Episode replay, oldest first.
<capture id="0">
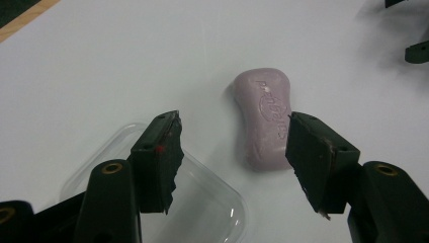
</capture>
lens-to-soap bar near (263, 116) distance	6.9 inches
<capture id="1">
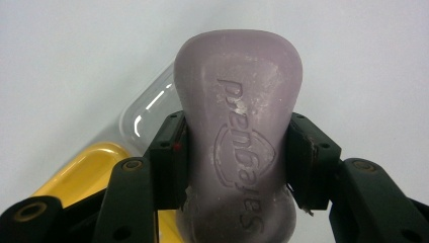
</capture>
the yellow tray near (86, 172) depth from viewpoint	6.6 inches
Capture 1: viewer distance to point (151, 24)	7.9 inches
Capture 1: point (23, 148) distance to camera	7.7 inches
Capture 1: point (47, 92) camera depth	7.8 inches
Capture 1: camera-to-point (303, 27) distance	7.6 inches
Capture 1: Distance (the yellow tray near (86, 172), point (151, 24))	5.4 inches
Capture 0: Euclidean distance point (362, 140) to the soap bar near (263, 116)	3.9 inches
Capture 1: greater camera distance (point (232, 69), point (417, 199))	Point (417, 199)
